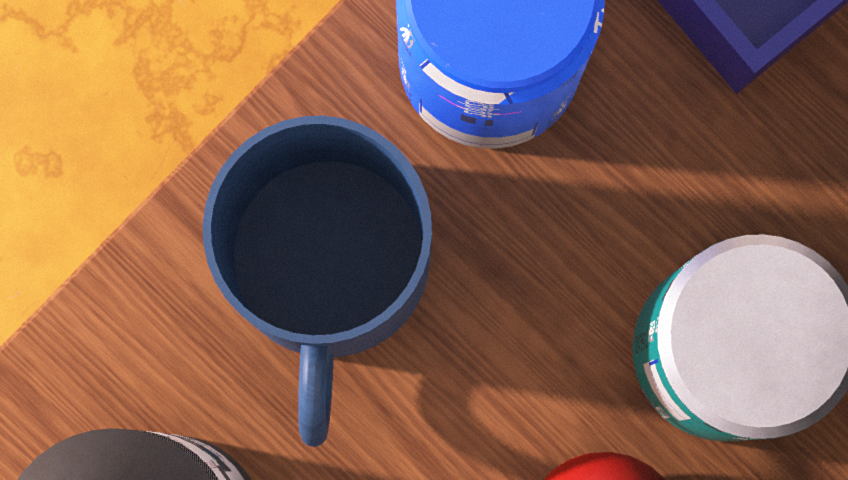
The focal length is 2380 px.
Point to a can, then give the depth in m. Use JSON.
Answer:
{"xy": [745, 340], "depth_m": 0.856}

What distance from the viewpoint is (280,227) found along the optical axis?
38.03 inches

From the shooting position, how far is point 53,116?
5.718 ft

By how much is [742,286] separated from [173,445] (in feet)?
0.718

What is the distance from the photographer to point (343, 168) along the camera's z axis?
96.8 cm

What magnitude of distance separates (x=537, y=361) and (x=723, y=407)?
12.8 cm

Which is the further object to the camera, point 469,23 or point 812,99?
point 812,99

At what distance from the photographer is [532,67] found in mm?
830

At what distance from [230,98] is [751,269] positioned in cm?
93.1

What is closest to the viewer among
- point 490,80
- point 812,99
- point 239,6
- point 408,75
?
point 490,80

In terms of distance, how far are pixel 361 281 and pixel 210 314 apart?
6.3 cm

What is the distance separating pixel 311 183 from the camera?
3.175 ft

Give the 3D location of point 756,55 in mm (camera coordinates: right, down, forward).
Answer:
(129, -72, 924)

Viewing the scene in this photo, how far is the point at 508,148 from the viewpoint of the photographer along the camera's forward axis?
973 mm

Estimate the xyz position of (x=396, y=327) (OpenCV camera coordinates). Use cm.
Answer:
(-1.1, 3.5, 94.4)

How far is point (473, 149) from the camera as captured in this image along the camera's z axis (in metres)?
0.973

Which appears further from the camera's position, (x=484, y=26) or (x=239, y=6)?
(x=239, y=6)

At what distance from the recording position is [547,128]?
38.09 inches
